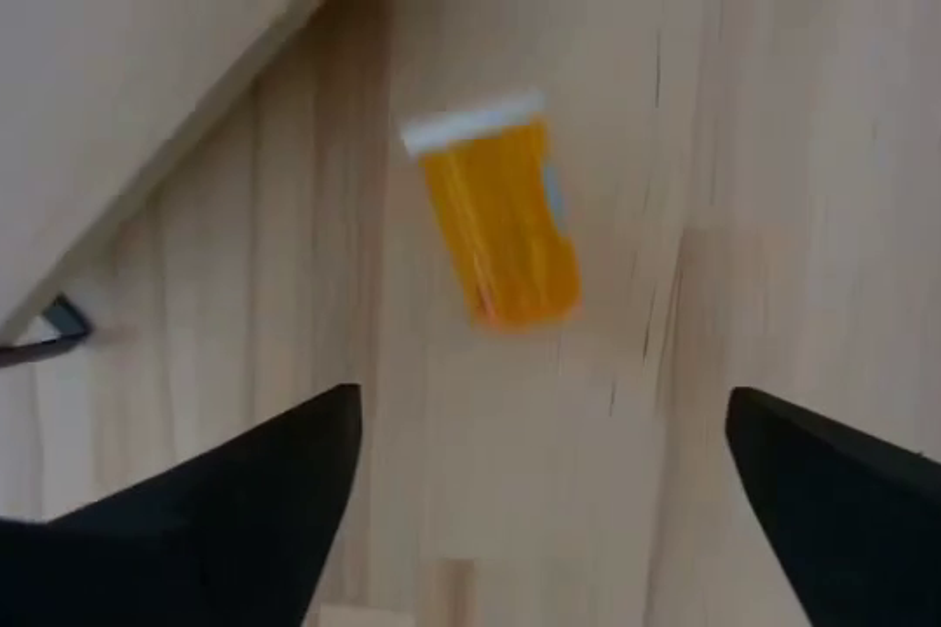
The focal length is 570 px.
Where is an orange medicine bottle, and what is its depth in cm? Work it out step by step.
Position in the image: (494, 208)
Edges: (469, 110), (520, 327)
Apparent size = √((520 - 469)² + (327 - 110)²) = 223 px
Actual size ≈ 8.1 cm
Depth = focal length · actual size / apparent size = 570 · 8.1 / 223 = 20.7 cm
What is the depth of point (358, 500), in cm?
22.5
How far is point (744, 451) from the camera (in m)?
0.104
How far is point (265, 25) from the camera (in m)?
0.161
